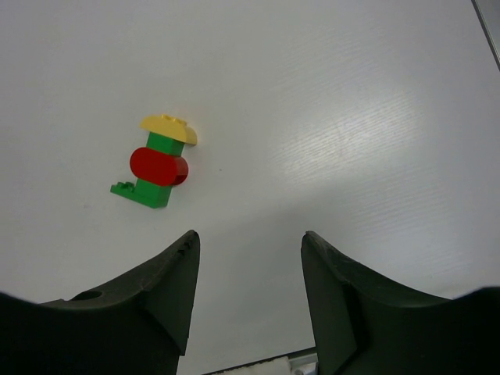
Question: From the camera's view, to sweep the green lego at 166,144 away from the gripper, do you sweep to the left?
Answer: yes

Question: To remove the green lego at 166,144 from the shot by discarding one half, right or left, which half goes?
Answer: left

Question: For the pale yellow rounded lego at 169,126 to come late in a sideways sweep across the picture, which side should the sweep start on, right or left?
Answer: right

